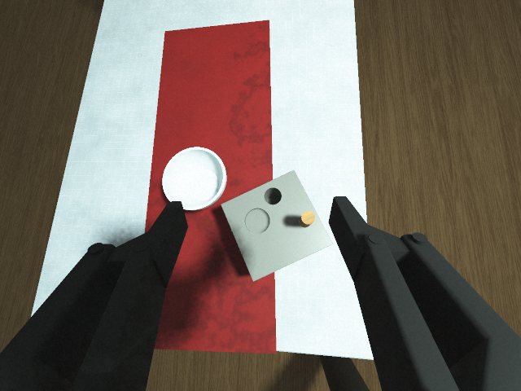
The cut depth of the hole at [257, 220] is 0.6 cm.
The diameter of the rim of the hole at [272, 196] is 2.2 cm.
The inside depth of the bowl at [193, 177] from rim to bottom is 3.9 cm.
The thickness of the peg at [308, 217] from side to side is 1.4 cm.
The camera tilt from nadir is 14 deg.
